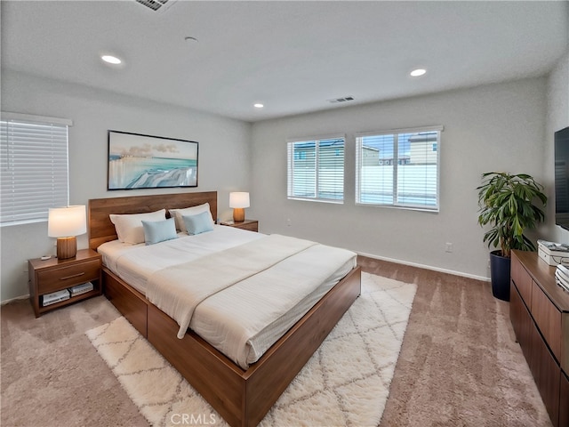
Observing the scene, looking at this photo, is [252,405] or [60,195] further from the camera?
[60,195]

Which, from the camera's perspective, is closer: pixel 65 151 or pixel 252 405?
pixel 252 405

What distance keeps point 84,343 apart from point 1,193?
6.29 feet

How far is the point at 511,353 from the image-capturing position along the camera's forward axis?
2107 mm

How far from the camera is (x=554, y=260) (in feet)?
6.40

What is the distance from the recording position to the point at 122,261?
2730 mm

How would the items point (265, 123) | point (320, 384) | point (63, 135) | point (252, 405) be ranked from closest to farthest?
point (252, 405), point (320, 384), point (63, 135), point (265, 123)

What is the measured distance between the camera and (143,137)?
3.86m

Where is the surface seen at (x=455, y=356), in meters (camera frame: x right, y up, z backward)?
(1.37, -1.14, -2.10)

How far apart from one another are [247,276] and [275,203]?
3.43 metres

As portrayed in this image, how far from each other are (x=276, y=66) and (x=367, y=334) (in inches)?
110

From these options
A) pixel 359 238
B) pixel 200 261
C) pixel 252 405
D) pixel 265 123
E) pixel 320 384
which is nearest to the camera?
pixel 252 405

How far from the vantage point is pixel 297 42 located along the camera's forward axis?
2.26m

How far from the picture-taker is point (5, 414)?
1.57 meters

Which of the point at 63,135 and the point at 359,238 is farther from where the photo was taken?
the point at 359,238

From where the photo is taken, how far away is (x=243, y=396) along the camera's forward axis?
1.40m

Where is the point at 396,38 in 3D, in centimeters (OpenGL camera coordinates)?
(94, 147, -220)

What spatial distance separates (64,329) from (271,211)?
3847 mm

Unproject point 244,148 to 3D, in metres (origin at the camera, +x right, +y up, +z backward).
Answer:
(-0.85, 1.40, -5.61)

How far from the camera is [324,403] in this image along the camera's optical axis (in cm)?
166

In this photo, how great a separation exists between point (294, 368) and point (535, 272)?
1824 millimetres

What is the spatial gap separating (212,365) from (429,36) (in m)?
2.95

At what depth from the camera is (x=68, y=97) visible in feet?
10.3
